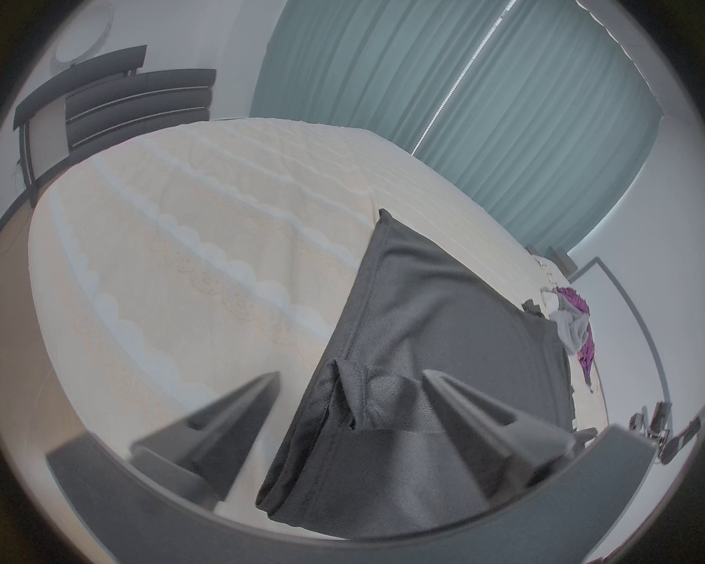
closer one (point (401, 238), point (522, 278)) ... point (401, 238)
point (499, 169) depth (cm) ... 110
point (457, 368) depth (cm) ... 15
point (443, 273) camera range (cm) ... 23
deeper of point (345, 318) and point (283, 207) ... point (283, 207)
